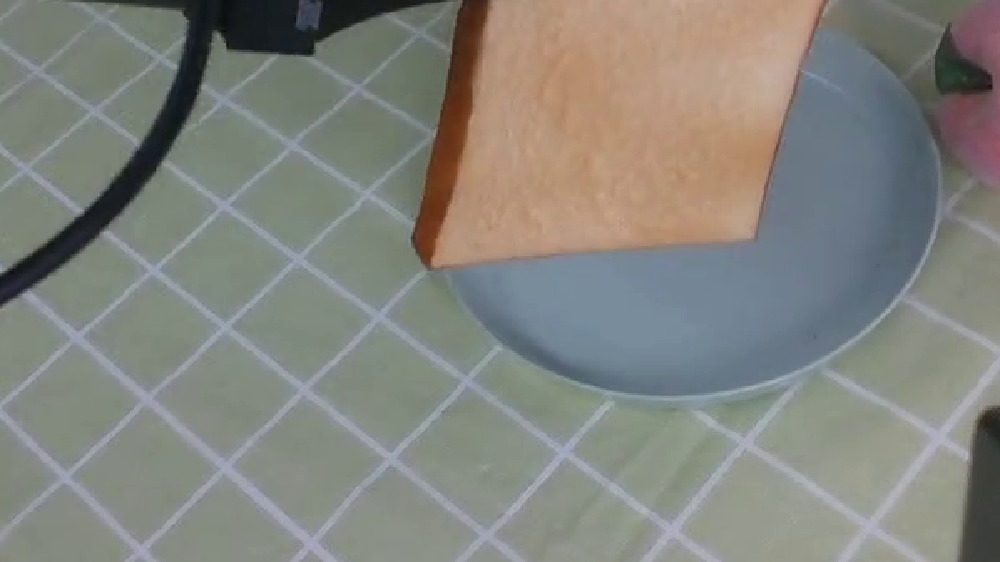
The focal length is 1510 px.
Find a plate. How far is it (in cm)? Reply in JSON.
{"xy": [674, 326], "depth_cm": 54.5}
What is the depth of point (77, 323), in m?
0.615
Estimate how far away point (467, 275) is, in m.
0.573
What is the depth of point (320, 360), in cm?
57.4
